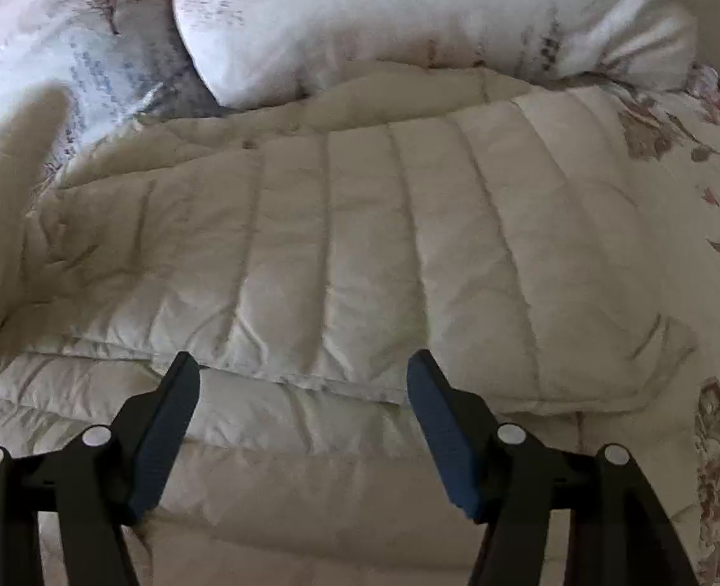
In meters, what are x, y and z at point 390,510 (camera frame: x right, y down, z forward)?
(0.014, 0.083, 0.133)

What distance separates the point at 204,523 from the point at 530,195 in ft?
0.728

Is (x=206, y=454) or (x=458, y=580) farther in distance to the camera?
(x=206, y=454)

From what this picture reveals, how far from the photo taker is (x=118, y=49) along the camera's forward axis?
270 mm

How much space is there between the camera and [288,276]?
0.194 metres

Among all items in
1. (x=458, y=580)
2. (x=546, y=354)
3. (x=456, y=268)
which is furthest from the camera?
(x=456, y=268)

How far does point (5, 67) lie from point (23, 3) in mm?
89

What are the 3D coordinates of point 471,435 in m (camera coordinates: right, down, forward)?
(0.026, 0.033, 0.083)

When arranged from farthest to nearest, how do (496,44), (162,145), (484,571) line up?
(162,145)
(496,44)
(484,571)

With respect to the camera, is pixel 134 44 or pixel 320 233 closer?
pixel 320 233

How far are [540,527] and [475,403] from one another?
0.133ft

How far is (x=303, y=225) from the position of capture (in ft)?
0.690

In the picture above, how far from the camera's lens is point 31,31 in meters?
0.228

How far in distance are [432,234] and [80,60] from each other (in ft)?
1.256

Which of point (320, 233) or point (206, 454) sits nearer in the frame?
point (206, 454)

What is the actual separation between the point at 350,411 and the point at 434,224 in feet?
0.329

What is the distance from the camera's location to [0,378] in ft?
0.657

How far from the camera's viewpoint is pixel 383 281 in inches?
7.23

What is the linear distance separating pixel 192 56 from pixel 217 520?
1.232 ft

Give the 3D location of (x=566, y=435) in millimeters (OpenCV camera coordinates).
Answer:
(87, 59, 138)

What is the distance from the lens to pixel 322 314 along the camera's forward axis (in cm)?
18.2

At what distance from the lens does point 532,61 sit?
0.863ft

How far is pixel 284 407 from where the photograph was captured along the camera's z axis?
0.164 meters
